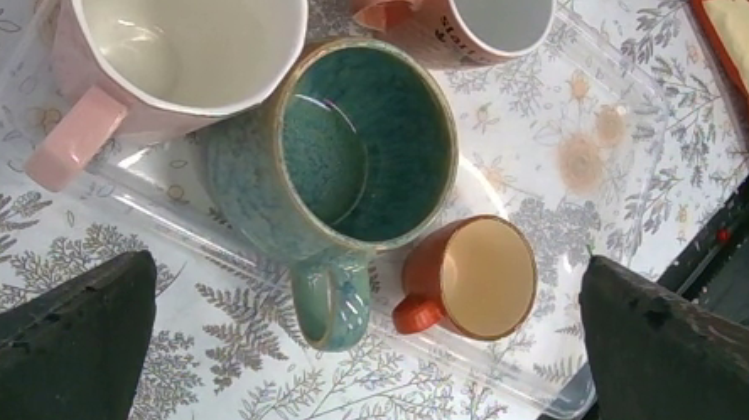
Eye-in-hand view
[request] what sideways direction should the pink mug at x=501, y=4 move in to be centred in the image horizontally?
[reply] left
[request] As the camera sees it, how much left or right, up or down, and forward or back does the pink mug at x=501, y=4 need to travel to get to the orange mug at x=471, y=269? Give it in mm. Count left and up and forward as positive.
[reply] (17, -137, -9)
